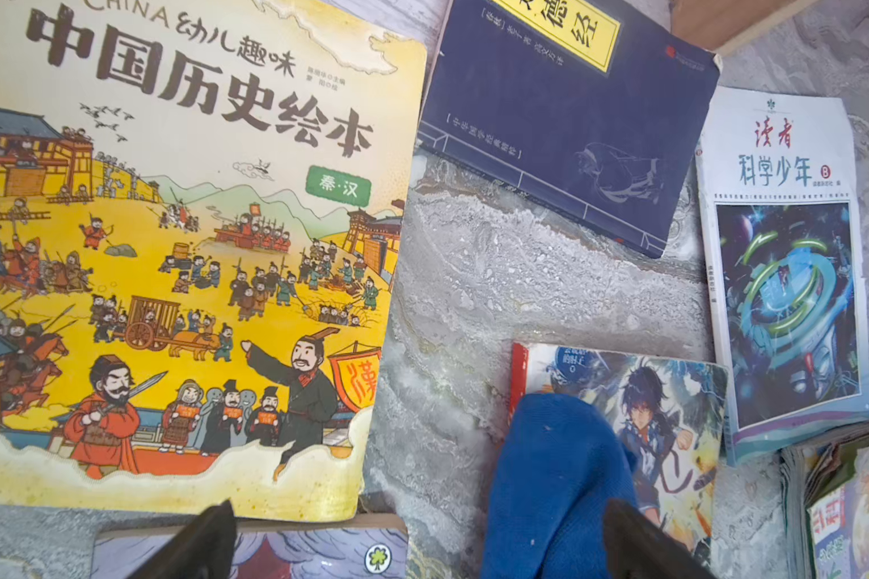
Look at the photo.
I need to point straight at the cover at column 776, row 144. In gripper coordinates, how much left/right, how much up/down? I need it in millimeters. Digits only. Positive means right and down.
+290, -57

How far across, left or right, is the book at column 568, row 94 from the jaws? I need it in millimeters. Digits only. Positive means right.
+90

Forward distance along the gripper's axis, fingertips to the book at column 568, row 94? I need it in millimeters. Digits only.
196

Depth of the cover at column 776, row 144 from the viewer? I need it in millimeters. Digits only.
309

